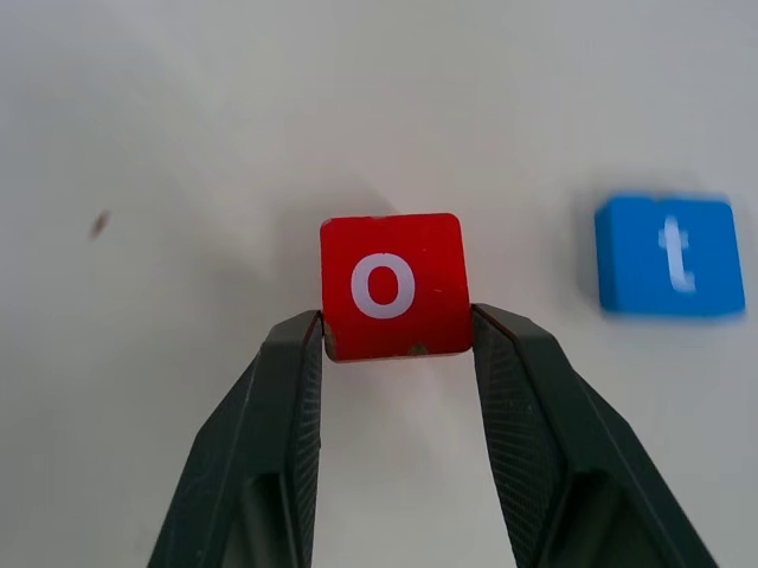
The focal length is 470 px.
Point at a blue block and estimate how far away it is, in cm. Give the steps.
Position in the image: (667, 251)
Opposite edges: (670, 198), (670, 315)
Span in the image = 315 - 198 = 117 px
Physical span ~ 3.2 cm
Distance = focal length * physical span / span in the image = 470 * 3.2 / 117 = 12.9 cm
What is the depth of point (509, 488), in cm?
7.7
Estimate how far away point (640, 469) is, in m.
0.06
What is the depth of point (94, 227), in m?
0.15
